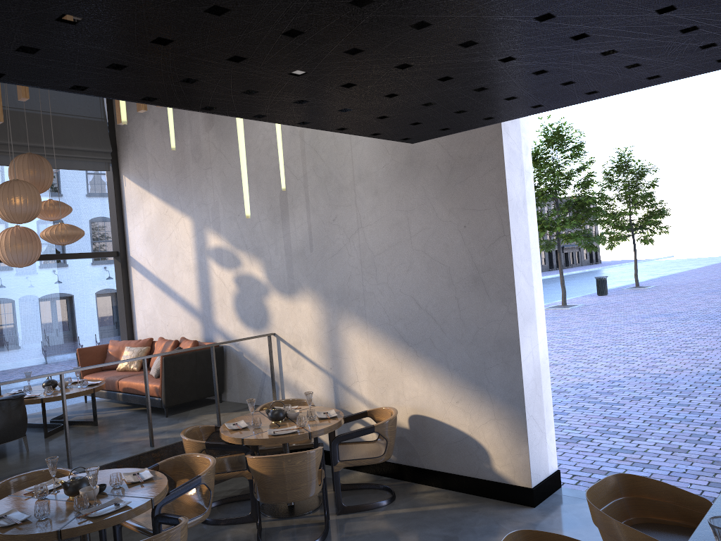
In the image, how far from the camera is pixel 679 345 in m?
12.3

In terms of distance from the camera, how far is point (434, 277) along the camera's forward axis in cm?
556

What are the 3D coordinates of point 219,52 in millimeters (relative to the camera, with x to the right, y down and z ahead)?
(-144, -222, 636)

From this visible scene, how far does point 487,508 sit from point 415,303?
184 cm

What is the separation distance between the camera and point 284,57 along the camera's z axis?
67 cm

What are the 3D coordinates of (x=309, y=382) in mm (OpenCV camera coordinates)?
(-550, 1209, 6722)

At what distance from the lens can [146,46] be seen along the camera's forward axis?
1.98ft

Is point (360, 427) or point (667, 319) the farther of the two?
point (667, 319)

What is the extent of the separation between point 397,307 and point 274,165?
7.26 feet

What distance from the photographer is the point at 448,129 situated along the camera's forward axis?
1.12 meters

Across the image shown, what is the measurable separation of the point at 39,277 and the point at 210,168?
2902mm

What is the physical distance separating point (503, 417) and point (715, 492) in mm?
1845

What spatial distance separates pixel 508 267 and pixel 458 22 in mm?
4610

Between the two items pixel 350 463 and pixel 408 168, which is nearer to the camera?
pixel 350 463

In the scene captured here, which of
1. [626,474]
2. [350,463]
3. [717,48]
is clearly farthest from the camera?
[350,463]

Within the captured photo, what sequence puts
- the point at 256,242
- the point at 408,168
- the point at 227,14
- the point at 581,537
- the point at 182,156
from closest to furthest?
the point at 227,14 → the point at 581,537 → the point at 408,168 → the point at 256,242 → the point at 182,156

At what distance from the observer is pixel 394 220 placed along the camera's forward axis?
582cm

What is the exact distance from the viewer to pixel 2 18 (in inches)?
20.3

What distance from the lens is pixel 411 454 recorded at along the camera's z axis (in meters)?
5.86

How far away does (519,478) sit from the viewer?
5132 millimetres

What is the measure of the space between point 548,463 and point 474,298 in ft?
5.04

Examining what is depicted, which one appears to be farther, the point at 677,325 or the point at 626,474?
the point at 677,325

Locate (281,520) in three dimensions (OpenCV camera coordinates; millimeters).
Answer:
(-662, 2093, 5221)
